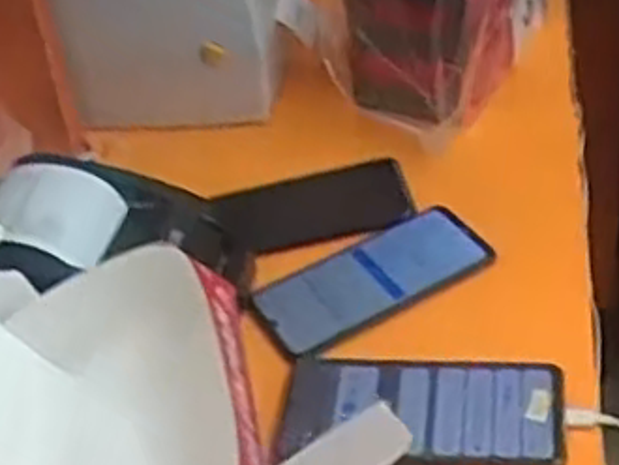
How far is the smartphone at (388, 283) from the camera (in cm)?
76.9
